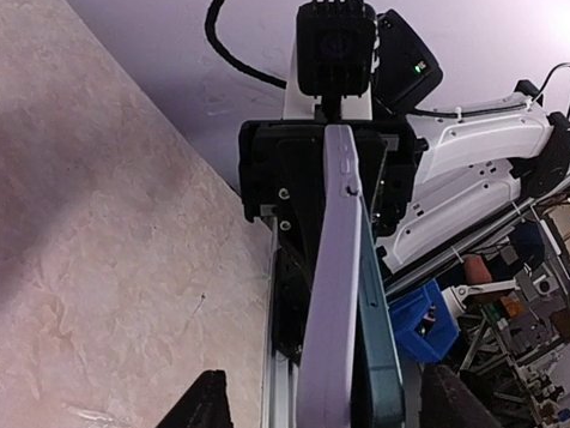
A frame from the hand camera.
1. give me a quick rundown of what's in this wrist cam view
A slim lilac piece and a dark teal piece are side by side, upright in front of the camera. Behind them is black and white robot arm hardware with cables, next to a pale beige tabletop. There's a blue bin and some clutter in the background on the right.
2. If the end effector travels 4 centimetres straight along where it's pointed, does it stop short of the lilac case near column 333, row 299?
no
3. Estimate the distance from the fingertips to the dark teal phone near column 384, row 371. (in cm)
roughly 2 centimetres
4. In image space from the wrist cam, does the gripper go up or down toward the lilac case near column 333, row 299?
up
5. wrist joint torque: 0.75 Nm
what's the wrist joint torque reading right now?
The wrist joint torque reads 0.75 Nm.
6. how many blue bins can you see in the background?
There is one blue bin.
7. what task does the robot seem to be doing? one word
Manipulation
